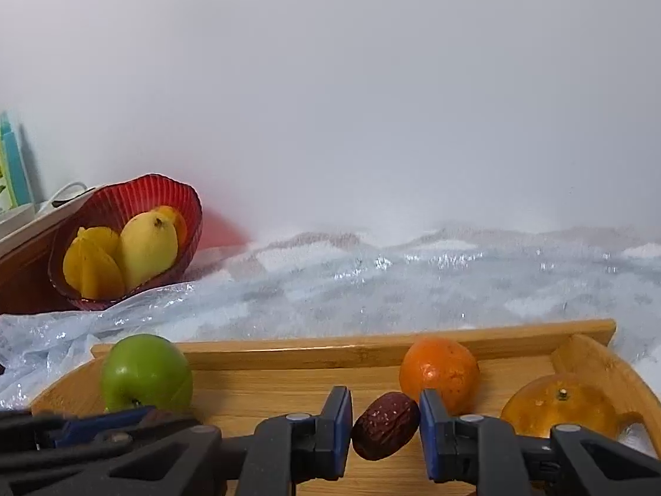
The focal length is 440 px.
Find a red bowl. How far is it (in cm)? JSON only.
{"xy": [111, 206], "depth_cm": 52.6}
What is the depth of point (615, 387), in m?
0.19
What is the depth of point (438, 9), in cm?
44.1
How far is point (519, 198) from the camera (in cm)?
54.1
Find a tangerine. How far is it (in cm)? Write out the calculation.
Position in the image: (444, 365)
Endpoints: (403, 358), (477, 387)
Span in pixels = sqrt((477 - 403)^2 + (387 - 358)^2) = 79 px
Actual span: about 4.0 cm
Depth = focal length * actual span / span in pixels = 440 * 4.0 / 79 = 22.3 cm
